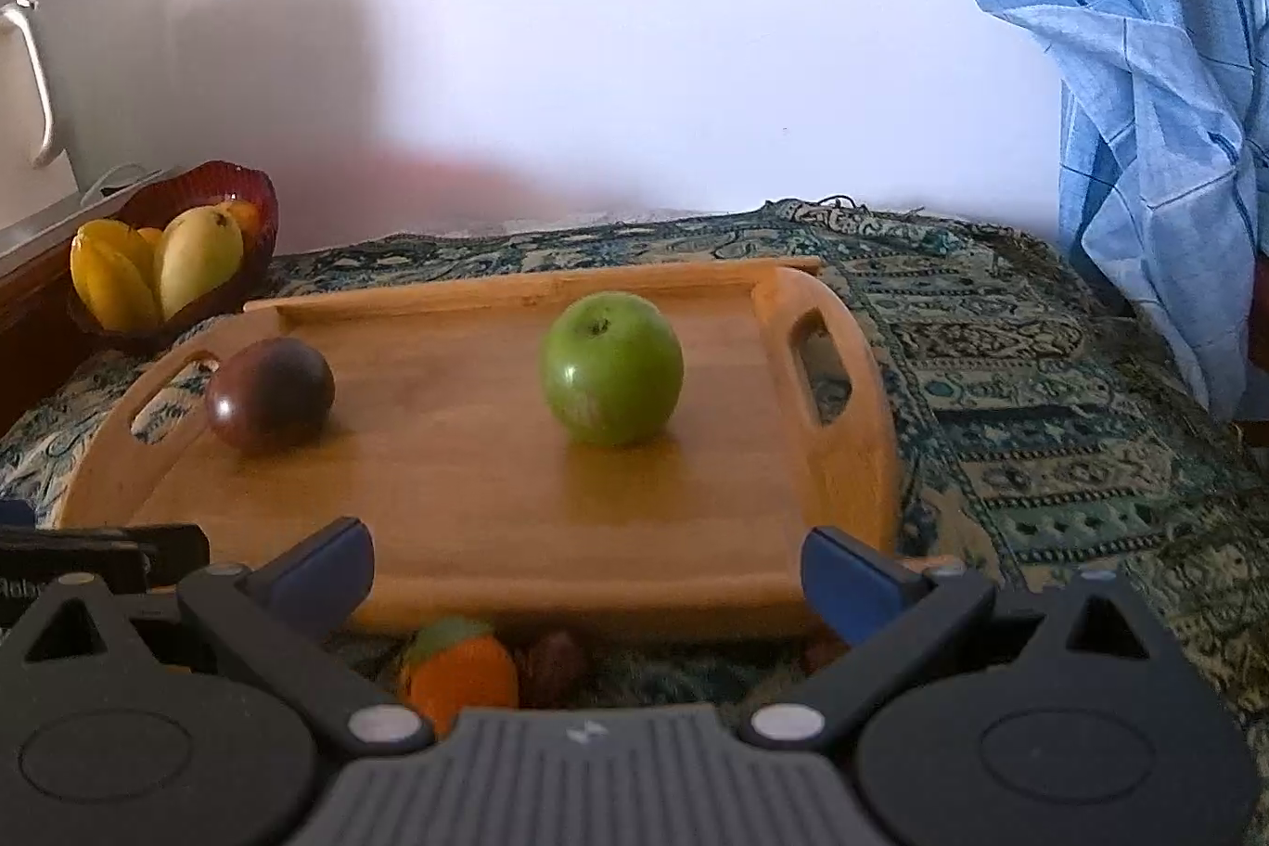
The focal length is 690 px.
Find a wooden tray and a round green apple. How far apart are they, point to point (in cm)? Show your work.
Wooden tray: pixel (496, 519), depth ≈ 25.7 cm
Round green apple: pixel (609, 356), depth ≈ 26.0 cm
Difference across the image ≈ 7.5 cm
Depth difference = 26.0 - 25.7 = 0.3 cm
Total distance = √(difference across the image² + depth difference²) = √(7.5² + 0.3²) = 7.5 cm
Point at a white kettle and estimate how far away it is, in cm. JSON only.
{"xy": [32, 188], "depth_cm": 50.2}
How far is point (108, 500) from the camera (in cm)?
26.8
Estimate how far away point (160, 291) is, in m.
0.487
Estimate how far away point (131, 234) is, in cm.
47.9
